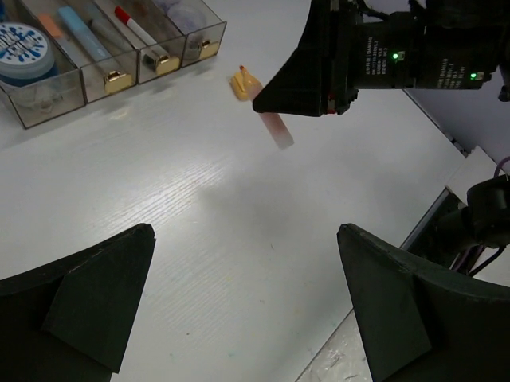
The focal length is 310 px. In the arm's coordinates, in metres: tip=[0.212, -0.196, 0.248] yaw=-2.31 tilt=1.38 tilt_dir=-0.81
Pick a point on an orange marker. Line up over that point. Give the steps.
Orange marker: at (275, 125)
Spot straight below the gripper: (180, 301)
Error right in the picture ≈ 0.069 m
Error up in the picture ≈ 0.171 m
Picture right, in the arm's axes = (cos(yaw), sin(yaw)) = (cos(-2.31), sin(-2.31)) = (-0.674, -0.739)
Picture up, in the arm's axes = (-sin(yaw), cos(yaw)) = (0.739, -0.674)
Move = error right · picture right + error up · picture up = 0.069 · (-0.674, -0.739) + 0.171 · (0.739, -0.674) = (0.080, -0.166) m
New position = tip + move = (0.212, -0.196) + (0.080, -0.166) = (0.292, -0.362) m
Distance to move = √(0.080² + (-0.166)²) = 0.184 m
Lined up before the move (within 0.02 m)? 0.184 ≥ 0.02, so no
